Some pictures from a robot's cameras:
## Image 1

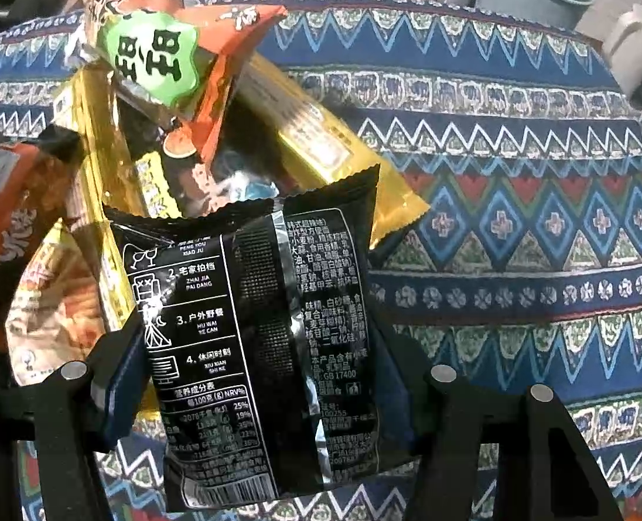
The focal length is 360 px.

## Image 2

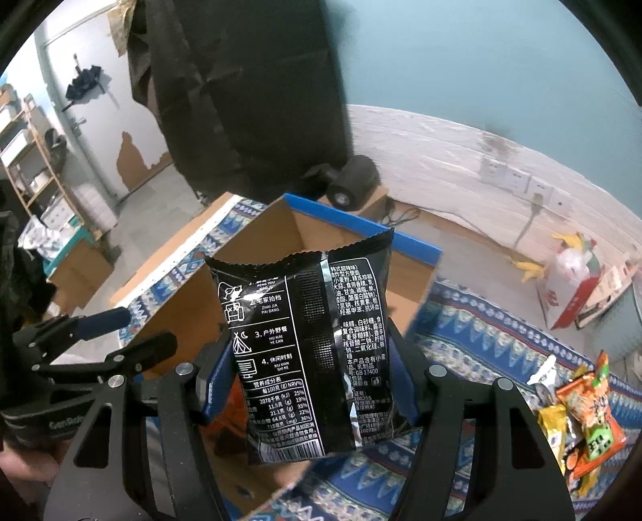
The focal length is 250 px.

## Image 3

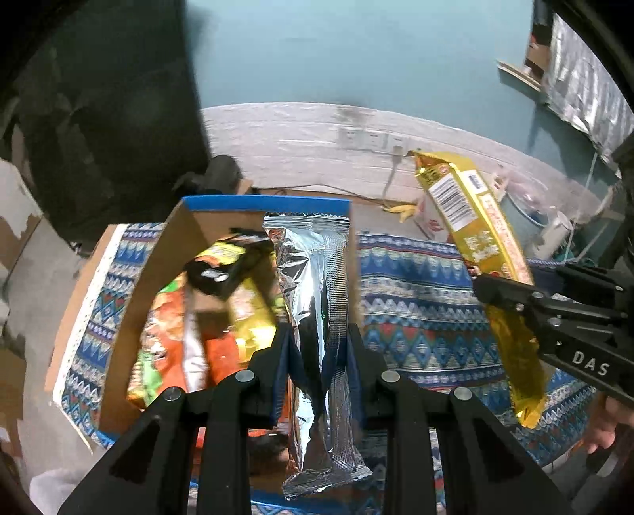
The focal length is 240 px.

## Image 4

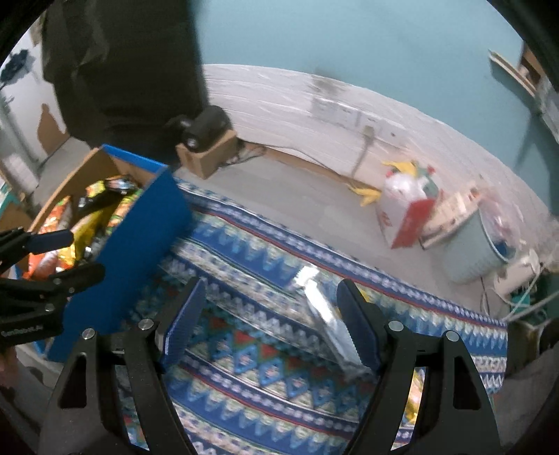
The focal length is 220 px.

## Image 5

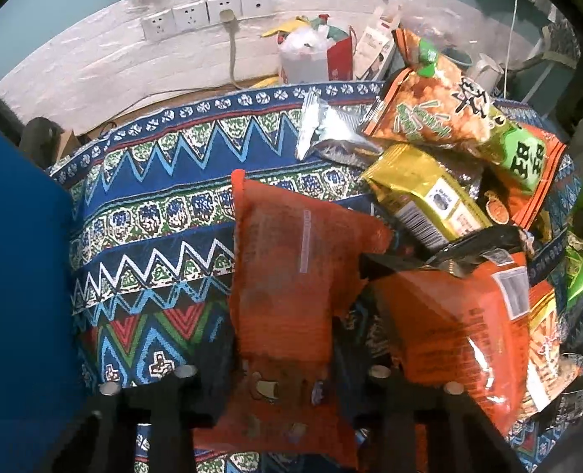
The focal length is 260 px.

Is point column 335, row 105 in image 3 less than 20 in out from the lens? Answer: No
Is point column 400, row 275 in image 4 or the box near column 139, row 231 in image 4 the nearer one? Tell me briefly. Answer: The box near column 139, row 231 in image 4 is closest.
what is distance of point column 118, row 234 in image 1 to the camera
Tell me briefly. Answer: 3.7 in or so.
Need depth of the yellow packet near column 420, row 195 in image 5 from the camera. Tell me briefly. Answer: Close to 4.9 in.
